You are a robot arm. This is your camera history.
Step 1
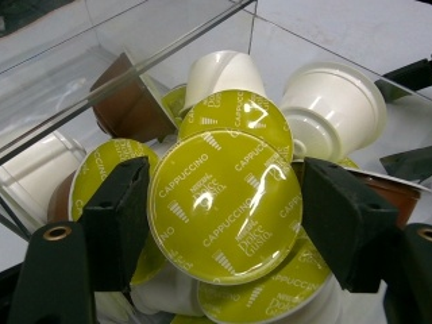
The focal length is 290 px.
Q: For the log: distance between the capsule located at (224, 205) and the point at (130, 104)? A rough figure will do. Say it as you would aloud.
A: eighty millimetres
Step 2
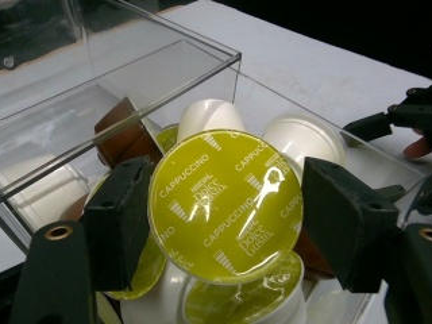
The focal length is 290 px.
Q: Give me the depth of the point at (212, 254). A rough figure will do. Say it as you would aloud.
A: eighty-six millimetres
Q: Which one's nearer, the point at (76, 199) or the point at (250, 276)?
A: the point at (250, 276)
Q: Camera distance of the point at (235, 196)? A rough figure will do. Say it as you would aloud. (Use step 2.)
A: ninety-one millimetres
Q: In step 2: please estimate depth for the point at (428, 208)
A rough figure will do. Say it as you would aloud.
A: two hundred twenty-two millimetres
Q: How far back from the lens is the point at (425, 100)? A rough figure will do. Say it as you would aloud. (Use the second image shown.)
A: two hundred eighty-two millimetres
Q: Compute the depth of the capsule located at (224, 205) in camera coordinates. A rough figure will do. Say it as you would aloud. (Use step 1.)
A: eighty-seven millimetres
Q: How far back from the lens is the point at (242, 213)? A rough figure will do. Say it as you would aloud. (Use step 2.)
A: ninety millimetres
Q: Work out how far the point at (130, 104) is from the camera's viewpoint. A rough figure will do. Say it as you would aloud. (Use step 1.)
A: one hundred forty millimetres
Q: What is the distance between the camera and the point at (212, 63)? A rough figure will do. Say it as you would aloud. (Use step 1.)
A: one hundred sixty-four millimetres
